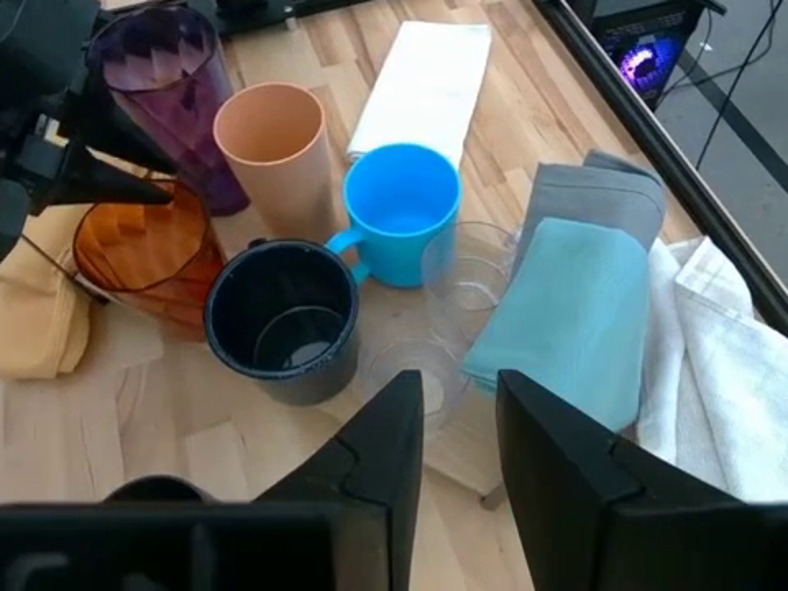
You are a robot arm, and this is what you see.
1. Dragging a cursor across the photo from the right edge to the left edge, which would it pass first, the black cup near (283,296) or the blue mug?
The blue mug
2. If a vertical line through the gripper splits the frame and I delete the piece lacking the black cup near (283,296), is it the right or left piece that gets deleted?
Right
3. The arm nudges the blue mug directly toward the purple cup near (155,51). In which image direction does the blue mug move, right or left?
Left
